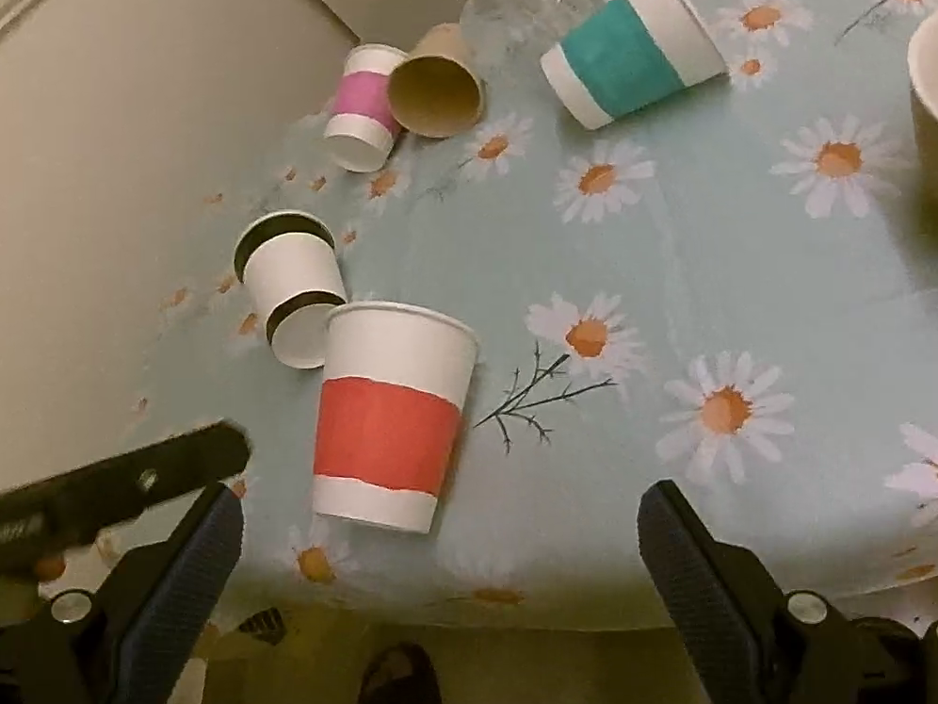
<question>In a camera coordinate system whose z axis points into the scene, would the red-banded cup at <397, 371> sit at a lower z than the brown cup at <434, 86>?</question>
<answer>yes</answer>
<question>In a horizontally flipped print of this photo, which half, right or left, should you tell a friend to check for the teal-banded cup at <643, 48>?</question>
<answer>left</answer>
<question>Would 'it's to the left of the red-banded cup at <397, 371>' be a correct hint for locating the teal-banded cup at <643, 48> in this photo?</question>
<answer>no</answer>
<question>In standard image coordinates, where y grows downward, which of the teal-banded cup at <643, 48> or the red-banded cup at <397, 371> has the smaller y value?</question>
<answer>the teal-banded cup</answer>
